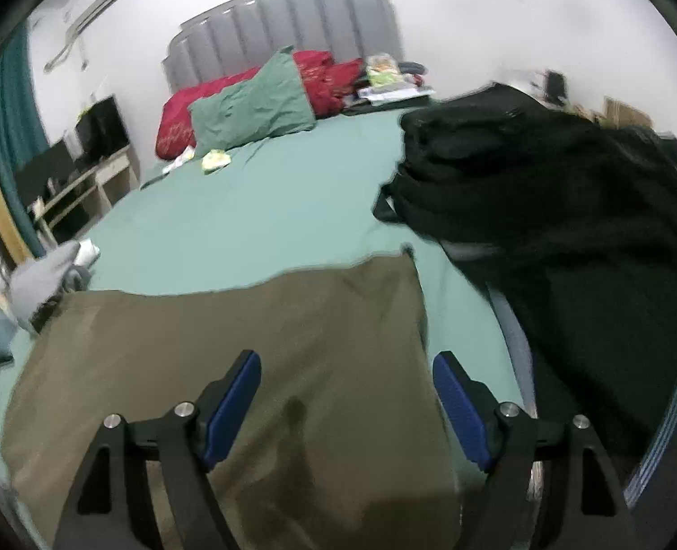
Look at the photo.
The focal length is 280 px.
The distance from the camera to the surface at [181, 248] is 432 millimeters.
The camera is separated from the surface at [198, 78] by 1268 millimeters.
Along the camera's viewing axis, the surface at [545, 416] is 132 millimeters out.
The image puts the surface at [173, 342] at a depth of 247 millimeters.
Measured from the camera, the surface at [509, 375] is 167 millimeters away.
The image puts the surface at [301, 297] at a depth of 254 millimeters.
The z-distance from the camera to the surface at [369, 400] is 166 millimeters.
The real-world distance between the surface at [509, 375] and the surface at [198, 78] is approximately 2016 millimeters.
